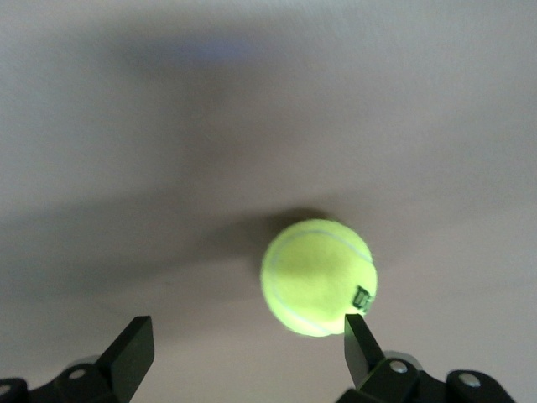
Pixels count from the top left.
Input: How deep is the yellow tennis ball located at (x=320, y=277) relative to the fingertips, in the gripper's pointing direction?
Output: 0.007 meters.
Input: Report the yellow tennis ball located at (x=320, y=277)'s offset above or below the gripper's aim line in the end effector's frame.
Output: Up 0.020 meters.
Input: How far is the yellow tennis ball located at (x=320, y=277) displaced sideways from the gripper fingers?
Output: Right 0.037 meters.
